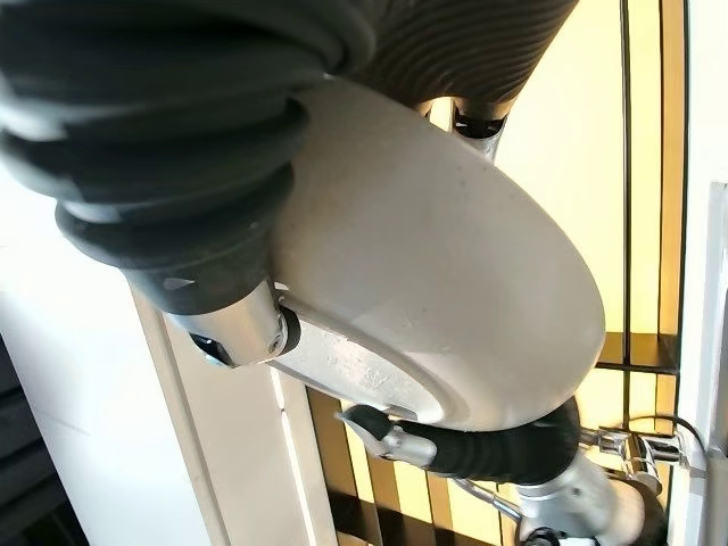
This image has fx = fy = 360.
Operator: depth of the point at column 364, row 65
A) 15.0 cm
B) 7.1 cm
C) 31.6 cm
Robot: B) 7.1 cm
Operator: how far away is the point at column 180, row 209 from the camera in this shot
A) 4.4 cm
B) 6.2 cm
Robot: B) 6.2 cm
Operator: How far away from the viewer does the point at column 476, row 30 sit?
A) 4.2 cm
B) 12.0 cm
C) 2.5 cm
D) 7.1 cm
Robot: D) 7.1 cm
Operator: The point at column 443, row 373 or the point at column 456, row 193: which one is farther away from the camera?
A) the point at column 443, row 373
B) the point at column 456, row 193
Robot: A) the point at column 443, row 373
Operator: Roughly how far is the point at column 180, row 209 from the point at column 476, row 30 in the actual scene?
A) 4.3 cm
B) 6.6 cm
Robot: B) 6.6 cm
Operator: How far is the point at column 509, row 355 from me, looking through this camera?
A) 3.3 cm
B) 6.0 cm
C) 10.9 cm
D) 19.7 cm
Robot: C) 10.9 cm
Operator: Give me the depth of the point at column 410, row 55.
A) 3.0 cm
B) 1.9 cm
C) 7.7 cm
D) 4.8 cm
Robot: C) 7.7 cm
